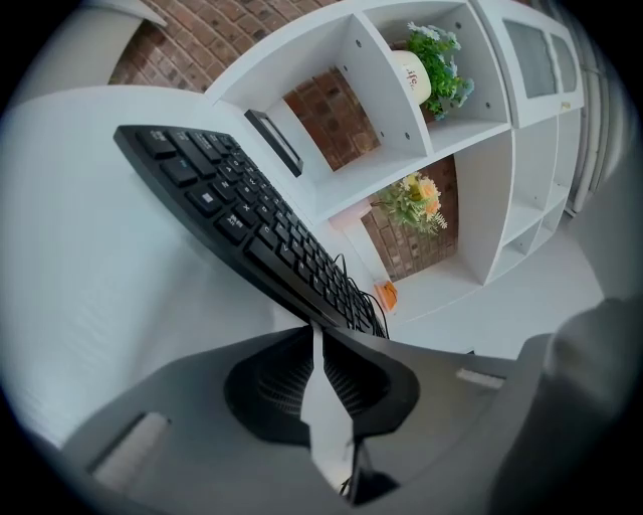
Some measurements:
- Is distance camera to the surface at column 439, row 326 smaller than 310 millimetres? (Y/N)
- N
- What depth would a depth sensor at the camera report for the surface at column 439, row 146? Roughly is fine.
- 197 millimetres
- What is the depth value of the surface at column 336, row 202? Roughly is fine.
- 266 millimetres
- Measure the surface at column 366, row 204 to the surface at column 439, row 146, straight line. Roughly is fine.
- 225 millimetres
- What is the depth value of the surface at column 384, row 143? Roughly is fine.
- 327 millimetres
